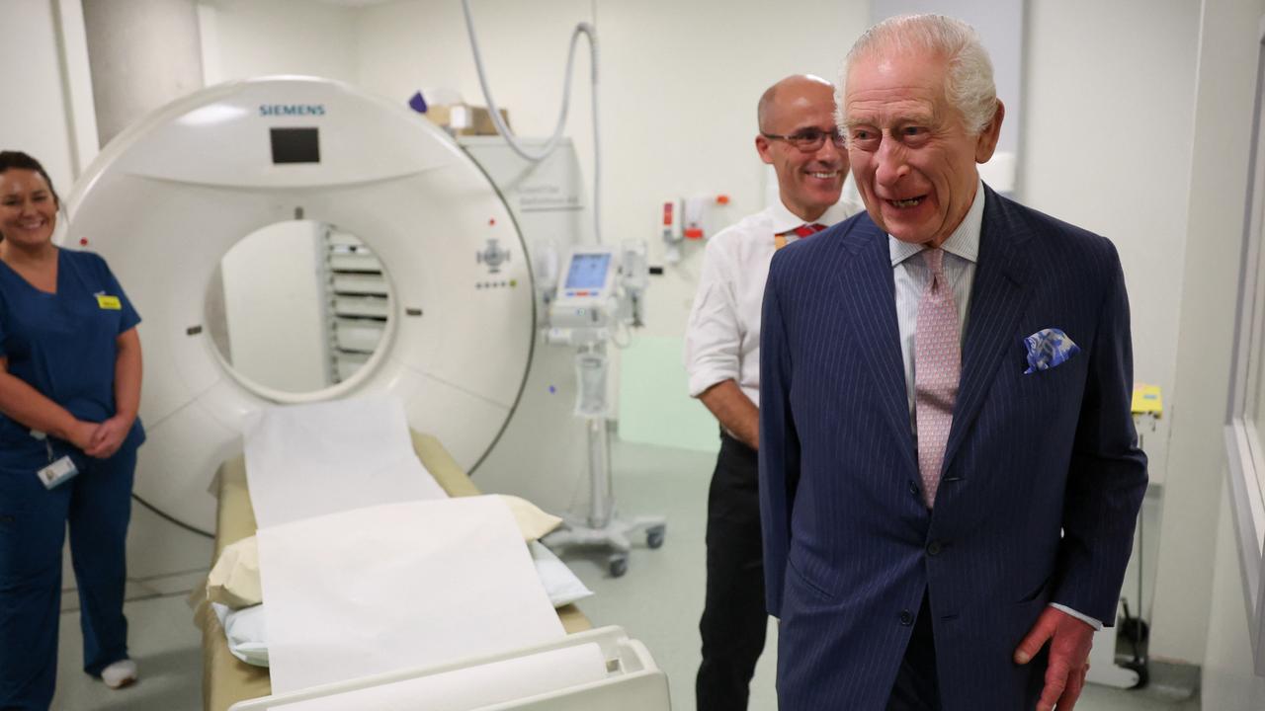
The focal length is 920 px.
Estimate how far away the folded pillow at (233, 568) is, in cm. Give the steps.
Endpoints: (239, 539), (239, 609)
Actual size ~ 12.4 cm
Size in the image = 609 - 539 = 70 px
Depth = focal length * actual size / size in the image = 920 * 12.4 / 70 = 163.0 cm
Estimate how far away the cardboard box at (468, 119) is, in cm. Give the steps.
Endpoints: (426, 117), (509, 121)
Actual size ~ 29.1 cm
Size in the image = sqrt((509 - 426)**2 + (121 - 117)**2) = 83 px
Depth = focal length * actual size / size in the image = 920 * 29.1 / 83 = 322.6 cm
